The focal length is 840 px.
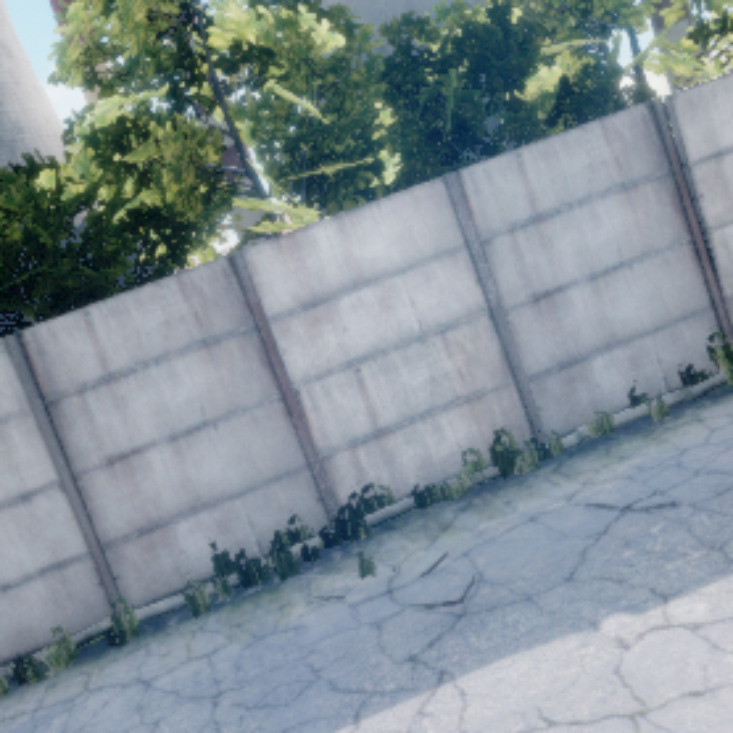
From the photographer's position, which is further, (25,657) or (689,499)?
(25,657)

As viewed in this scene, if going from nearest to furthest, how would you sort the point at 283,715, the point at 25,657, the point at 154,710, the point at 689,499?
the point at 283,715
the point at 154,710
the point at 689,499
the point at 25,657

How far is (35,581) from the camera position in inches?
393

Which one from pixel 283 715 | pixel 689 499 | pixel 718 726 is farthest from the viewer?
pixel 689 499

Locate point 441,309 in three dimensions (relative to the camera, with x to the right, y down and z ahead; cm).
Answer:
(91, -75, 1099)

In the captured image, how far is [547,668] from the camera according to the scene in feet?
21.6

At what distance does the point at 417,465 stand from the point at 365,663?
388 cm

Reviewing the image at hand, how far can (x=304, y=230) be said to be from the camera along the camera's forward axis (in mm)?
10517

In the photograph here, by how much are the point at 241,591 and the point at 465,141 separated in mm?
9278

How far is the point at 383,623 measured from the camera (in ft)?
26.4

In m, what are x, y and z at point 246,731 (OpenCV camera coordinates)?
(-1.02, 3.00, 6.98)

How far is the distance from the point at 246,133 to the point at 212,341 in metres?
3.12

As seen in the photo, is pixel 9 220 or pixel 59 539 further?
pixel 9 220

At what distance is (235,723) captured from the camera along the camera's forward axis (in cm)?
714

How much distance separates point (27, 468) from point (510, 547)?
5.65m

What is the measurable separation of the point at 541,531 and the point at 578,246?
413 cm

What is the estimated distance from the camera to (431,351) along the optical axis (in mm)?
10995

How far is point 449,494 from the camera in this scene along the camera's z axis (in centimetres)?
1056

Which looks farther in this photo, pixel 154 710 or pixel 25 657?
pixel 25 657

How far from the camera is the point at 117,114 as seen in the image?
38.9 feet

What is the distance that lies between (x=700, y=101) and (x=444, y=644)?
25.7 ft

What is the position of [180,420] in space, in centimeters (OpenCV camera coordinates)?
(-235, 66, 1034)

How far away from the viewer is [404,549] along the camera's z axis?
9569 mm
